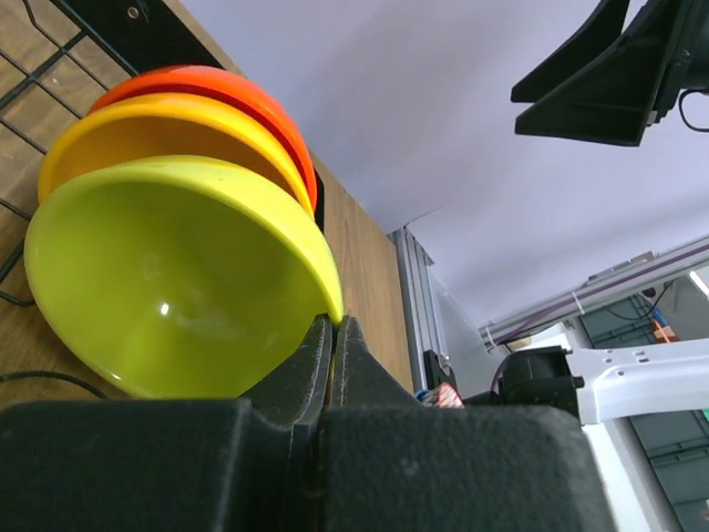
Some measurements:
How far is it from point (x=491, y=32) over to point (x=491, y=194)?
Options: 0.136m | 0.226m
0.226m
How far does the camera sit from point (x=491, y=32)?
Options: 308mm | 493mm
493mm
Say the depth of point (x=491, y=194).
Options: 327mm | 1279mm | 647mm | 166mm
647mm
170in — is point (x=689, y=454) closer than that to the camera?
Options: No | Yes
Yes
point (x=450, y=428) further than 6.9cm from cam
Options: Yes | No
No
